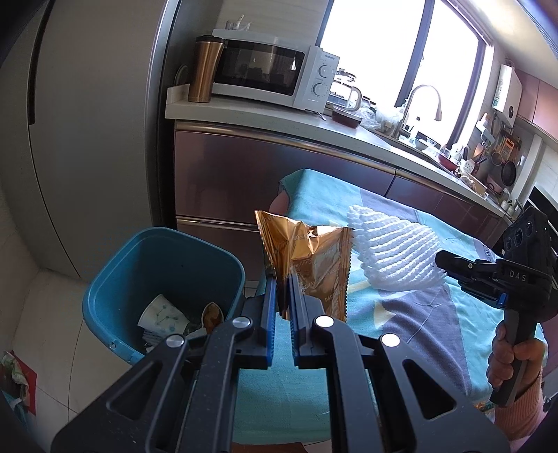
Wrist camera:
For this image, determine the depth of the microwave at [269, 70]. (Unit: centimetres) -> 57.0 centimetres or so.
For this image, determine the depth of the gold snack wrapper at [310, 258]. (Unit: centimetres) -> 14.1 centimetres or so.
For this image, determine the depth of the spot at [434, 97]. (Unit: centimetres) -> 78.0 centimetres or so.
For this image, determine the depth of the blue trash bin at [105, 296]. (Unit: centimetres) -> 20.9 centimetres or so.
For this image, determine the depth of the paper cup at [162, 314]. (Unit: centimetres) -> 31.1 centimetres or so.
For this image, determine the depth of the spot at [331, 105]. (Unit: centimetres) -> 79.9 centimetres or so.
